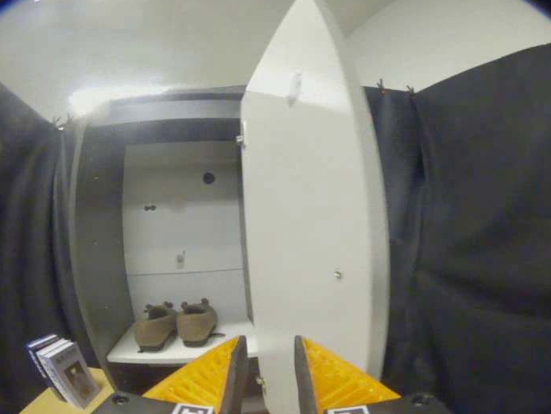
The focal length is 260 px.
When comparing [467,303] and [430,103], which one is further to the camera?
[430,103]

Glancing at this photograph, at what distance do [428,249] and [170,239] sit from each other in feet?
2.86

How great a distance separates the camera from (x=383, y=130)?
0.87m

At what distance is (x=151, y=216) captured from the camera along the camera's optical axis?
71.0 cm

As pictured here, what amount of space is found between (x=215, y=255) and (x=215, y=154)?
36.5 centimetres

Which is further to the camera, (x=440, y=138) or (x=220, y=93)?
(x=440, y=138)

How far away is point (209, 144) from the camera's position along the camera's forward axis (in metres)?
0.81

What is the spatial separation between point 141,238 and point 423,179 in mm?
985

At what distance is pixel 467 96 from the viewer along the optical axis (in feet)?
2.07

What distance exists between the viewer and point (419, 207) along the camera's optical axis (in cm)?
85.7

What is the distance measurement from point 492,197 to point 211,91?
82.5cm

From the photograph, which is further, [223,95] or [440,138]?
[440,138]

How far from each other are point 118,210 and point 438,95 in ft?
3.82

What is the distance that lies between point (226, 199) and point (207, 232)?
12.7 cm

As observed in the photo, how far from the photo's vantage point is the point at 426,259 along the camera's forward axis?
32.35 inches

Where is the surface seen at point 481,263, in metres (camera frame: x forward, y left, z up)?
(0.598, -0.632, -0.174)

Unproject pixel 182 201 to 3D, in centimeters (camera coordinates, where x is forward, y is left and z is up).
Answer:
(74.6, 27.7, 2.3)

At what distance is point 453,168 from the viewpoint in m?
0.73

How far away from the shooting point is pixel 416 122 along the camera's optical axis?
87.8 cm

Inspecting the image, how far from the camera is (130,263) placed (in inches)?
26.04

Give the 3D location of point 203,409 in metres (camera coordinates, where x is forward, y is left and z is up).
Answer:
(0.058, 0.025, -0.075)
